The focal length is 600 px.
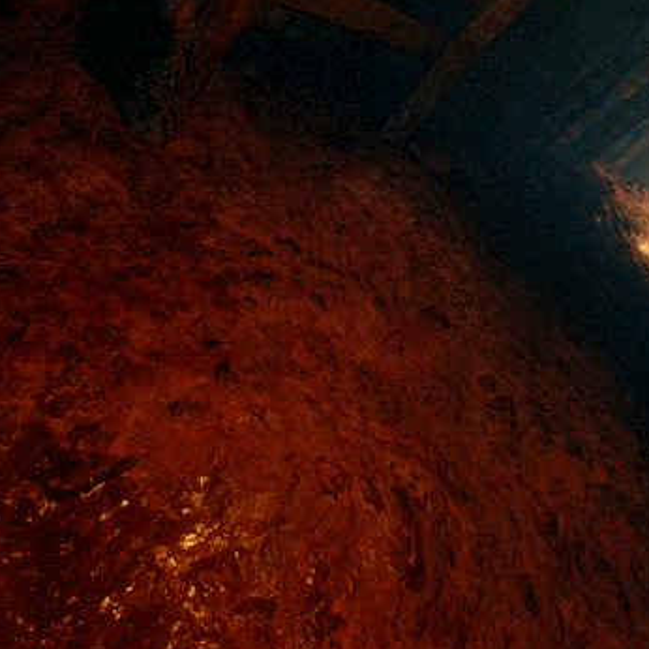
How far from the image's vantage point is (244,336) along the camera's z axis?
2584 millimetres

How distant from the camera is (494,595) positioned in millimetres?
2845

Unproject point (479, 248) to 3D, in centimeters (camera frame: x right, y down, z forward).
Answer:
(130, -66, 512)

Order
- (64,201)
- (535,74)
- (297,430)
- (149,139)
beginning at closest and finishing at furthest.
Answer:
1. (297,430)
2. (64,201)
3. (149,139)
4. (535,74)

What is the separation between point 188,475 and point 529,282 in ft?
14.1

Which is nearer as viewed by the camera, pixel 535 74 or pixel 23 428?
pixel 23 428

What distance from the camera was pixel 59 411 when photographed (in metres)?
1.96

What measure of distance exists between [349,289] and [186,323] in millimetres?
1436

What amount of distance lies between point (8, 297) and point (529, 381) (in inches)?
130

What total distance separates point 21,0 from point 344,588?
2.35 m

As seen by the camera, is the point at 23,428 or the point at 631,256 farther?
the point at 631,256

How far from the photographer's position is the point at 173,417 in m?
2.09

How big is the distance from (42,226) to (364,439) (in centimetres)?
165

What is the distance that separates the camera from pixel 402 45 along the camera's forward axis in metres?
4.41

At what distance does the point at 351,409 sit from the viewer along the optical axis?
9.32 ft

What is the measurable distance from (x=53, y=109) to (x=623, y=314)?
6.27m

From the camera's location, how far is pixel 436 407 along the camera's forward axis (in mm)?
3459

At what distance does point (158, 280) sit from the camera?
2.51m

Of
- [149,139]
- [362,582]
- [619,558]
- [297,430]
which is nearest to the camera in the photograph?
[362,582]

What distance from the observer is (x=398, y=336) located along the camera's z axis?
366 cm

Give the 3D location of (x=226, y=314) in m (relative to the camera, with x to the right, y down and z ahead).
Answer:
(-0.44, -0.05, 2.64)

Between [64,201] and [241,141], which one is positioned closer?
[64,201]

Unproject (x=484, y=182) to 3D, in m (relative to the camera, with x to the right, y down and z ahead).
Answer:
(1.75, -1.58, 6.60)
